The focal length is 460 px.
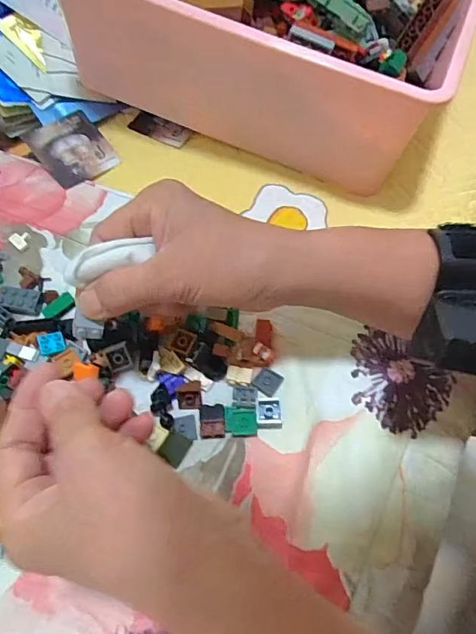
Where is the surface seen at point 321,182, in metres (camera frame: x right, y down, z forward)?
(0.071, -0.114, 0.399)

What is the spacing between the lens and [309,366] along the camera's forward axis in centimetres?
31.1

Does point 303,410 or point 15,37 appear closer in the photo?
point 303,410

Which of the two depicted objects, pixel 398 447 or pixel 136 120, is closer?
pixel 398 447

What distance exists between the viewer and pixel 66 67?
16.49 inches

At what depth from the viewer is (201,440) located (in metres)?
0.290

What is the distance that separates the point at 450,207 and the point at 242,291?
24.0 centimetres

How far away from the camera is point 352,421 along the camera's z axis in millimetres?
296

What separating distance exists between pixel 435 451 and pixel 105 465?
223 millimetres

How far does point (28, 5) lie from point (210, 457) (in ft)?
1.362

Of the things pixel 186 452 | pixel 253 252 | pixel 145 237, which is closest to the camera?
pixel 253 252

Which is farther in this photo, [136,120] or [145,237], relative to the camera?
[136,120]

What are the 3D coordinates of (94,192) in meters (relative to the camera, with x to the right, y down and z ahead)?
(-0.120, -0.103, 0.386)

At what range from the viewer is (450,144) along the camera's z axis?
41.8cm

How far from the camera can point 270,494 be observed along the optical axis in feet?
0.892

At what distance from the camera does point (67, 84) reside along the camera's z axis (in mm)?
416

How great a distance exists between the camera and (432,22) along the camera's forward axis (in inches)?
13.92

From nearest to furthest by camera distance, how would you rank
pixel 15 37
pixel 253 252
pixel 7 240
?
pixel 253 252 < pixel 7 240 < pixel 15 37

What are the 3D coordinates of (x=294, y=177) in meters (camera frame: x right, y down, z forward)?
(0.049, -0.119, 0.404)

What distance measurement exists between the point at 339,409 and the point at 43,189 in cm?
29.3

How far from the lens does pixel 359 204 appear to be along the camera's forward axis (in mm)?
393

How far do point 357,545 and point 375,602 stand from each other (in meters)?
0.030

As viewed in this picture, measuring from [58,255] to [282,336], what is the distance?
0.601ft
